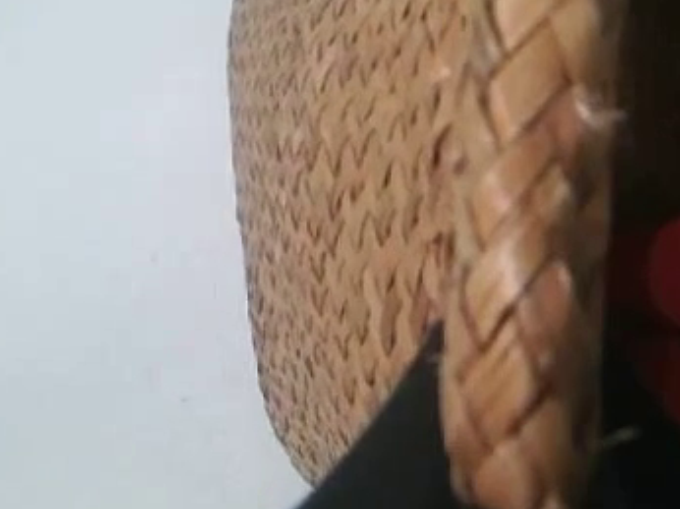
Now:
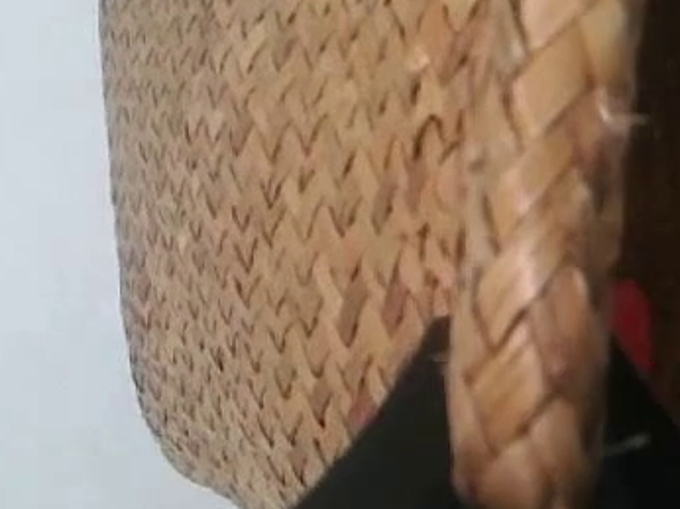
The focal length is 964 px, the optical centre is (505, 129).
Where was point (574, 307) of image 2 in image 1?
moved
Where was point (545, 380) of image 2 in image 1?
moved
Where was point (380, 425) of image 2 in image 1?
on the gripper
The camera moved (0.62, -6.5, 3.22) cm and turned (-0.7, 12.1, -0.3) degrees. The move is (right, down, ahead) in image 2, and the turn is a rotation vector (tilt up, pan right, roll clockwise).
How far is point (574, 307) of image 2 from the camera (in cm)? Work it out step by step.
In image 1: it moved, so can't triangulate
Depth ≈ 7.3 cm
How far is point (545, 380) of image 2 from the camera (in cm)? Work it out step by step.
In image 1: it moved, so can't triangulate
Depth ≈ 7.3 cm
